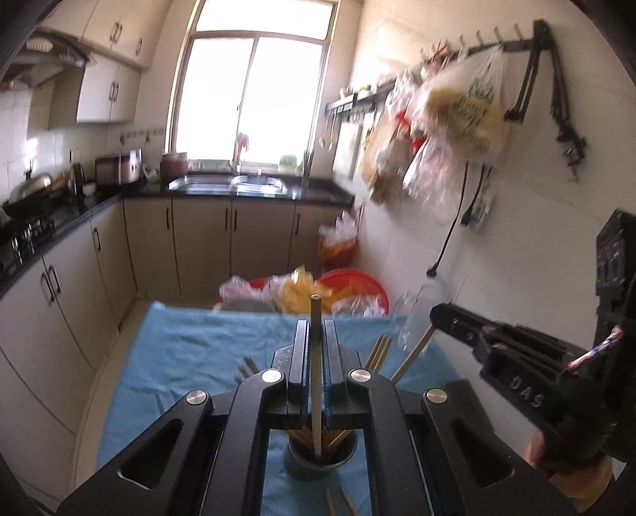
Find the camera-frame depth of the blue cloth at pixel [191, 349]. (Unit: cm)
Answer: approximately 41.9 centimetres
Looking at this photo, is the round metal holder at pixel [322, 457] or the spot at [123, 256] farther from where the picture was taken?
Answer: the spot at [123, 256]
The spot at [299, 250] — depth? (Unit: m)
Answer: approximately 1.528 metres
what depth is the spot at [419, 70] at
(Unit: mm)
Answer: approximately 566 millimetres
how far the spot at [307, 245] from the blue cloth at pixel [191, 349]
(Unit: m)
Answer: approximately 1.156 metres
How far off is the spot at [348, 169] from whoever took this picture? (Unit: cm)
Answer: approximately 146.8 centimetres
